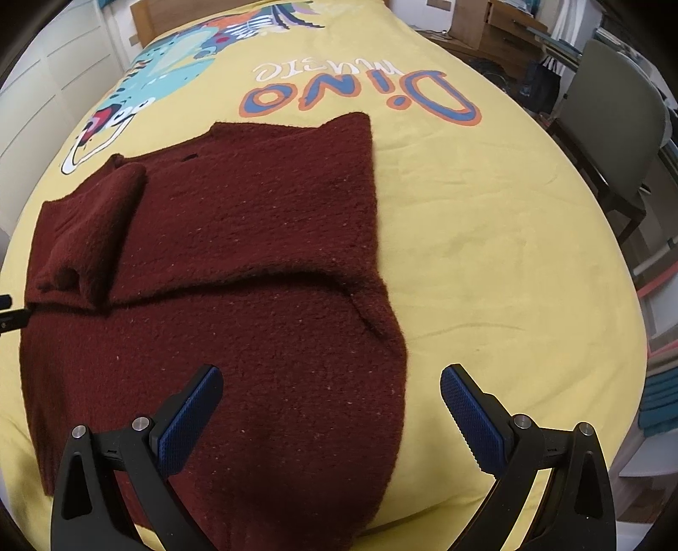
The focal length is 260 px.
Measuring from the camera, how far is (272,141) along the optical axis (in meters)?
0.212

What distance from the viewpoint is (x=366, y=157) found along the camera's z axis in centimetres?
19.2

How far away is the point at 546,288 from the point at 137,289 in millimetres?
347

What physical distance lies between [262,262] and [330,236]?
0.047 m

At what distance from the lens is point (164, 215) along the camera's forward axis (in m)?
0.192

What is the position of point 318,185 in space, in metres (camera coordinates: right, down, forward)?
(-0.012, -0.079, 0.186)

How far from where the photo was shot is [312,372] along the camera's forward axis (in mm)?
151

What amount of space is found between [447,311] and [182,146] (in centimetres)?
32.5

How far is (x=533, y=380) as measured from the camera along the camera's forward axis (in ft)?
0.480

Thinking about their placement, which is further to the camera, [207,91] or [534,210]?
[207,91]

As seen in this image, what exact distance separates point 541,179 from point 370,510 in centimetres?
37.4

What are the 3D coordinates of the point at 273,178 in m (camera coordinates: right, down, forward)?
(-0.049, -0.091, 0.195)

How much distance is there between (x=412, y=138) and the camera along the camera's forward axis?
235mm

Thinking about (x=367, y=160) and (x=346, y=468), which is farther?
(x=367, y=160)

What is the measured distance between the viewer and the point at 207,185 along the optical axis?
200 millimetres

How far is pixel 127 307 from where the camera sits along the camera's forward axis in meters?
0.169

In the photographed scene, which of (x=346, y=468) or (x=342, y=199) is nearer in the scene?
(x=346, y=468)

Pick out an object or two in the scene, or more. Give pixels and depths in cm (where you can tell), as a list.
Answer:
- grey-green chair (614, 126)
- yellow bed cover (487, 254): 18.5 cm
- dark red knitted sweater (237, 263): 16.5 cm
- dinosaur drawing (169, 68)
